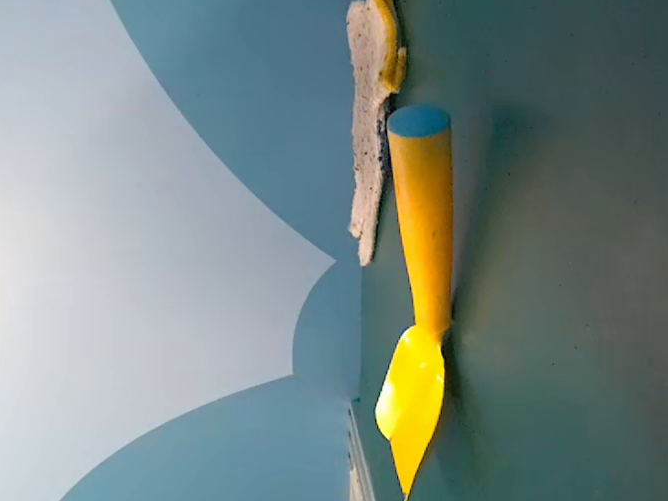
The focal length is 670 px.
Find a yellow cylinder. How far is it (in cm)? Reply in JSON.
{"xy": [421, 127], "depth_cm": 26.2}
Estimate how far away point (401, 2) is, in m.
0.38
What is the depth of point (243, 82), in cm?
53.4
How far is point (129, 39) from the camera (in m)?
0.50
